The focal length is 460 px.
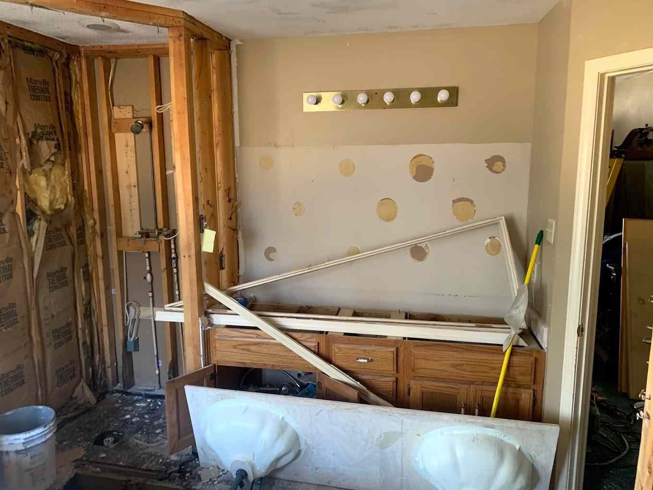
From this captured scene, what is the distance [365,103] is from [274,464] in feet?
6.74

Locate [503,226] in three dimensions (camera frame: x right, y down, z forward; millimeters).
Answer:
(995, -104, 2596)

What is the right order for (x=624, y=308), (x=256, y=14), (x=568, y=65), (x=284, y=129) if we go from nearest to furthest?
(x=568, y=65), (x=256, y=14), (x=284, y=129), (x=624, y=308)

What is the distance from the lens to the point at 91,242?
3242 millimetres

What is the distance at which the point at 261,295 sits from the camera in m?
3.07

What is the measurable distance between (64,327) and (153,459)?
1.10m

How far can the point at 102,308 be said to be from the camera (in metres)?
3.30

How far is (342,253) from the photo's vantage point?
2945 mm

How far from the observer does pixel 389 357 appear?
2.43 meters

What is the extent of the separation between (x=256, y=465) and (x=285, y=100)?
82.0 inches

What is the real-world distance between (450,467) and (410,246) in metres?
1.25

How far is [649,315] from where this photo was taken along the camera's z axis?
3338 millimetres

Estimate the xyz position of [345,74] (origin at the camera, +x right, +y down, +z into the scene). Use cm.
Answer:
(12, -102, 276)

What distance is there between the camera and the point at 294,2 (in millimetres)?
2199

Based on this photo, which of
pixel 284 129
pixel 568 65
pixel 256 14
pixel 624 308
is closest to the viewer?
pixel 568 65

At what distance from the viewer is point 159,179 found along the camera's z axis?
3.12 meters

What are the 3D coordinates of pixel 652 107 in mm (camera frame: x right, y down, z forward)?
(2758, -1163, 3904)

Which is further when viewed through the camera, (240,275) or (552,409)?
(240,275)

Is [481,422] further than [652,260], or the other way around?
[652,260]

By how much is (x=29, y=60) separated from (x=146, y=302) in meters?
1.68

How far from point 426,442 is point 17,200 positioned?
2.60m

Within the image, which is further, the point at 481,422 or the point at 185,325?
the point at 185,325

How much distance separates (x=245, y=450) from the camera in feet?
7.72
